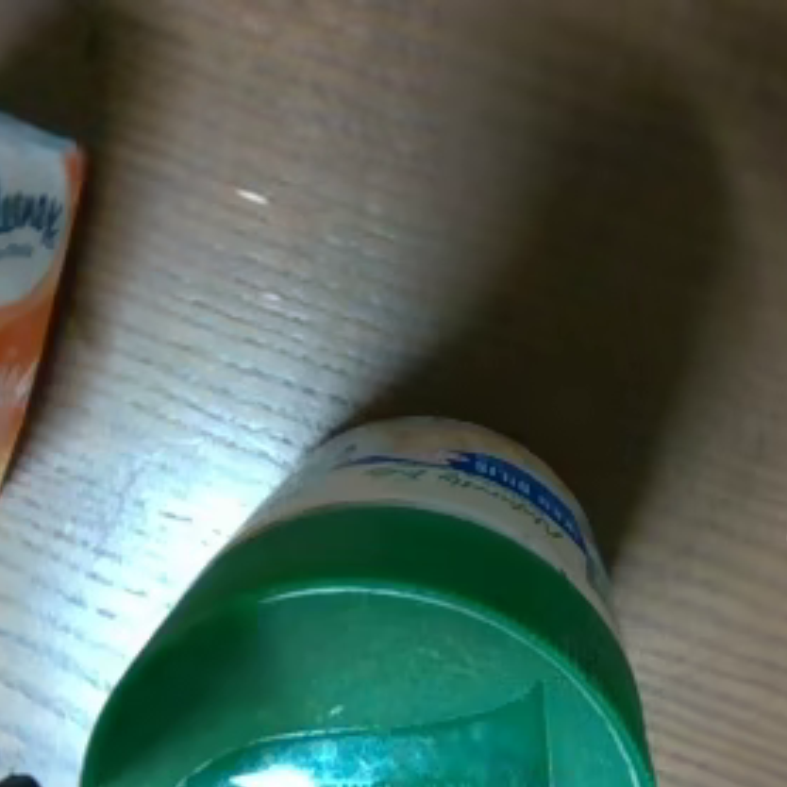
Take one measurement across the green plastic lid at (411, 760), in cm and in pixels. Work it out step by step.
Actual size: about 6.1 cm
Edge pixels: (85, 763), (643, 758)
Size in pixels = sqrt((643 - 85)^2 + (763 - 758)^2) = 558 px
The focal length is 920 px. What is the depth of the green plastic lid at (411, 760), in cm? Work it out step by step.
Distance from the camera = focal length * actual size / size in pixels = 920 * 6.1 / 558 = 10.1 cm
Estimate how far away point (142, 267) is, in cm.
16.9
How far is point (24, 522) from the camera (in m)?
0.187
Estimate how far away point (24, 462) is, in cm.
18.3
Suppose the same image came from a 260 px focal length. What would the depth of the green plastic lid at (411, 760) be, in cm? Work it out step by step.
Distance from the camera = focal length * actual size / size in pixels = 260 * 6.1 / 558 = 2.8 cm
